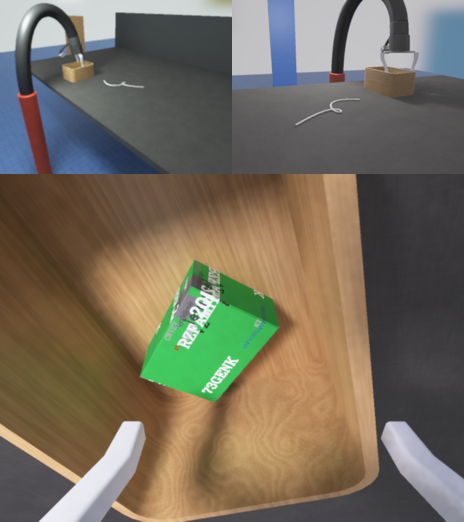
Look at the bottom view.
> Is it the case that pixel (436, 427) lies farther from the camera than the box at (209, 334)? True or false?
true
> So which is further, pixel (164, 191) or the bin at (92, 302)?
bin at (92, 302)
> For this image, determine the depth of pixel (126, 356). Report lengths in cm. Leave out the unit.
19.8
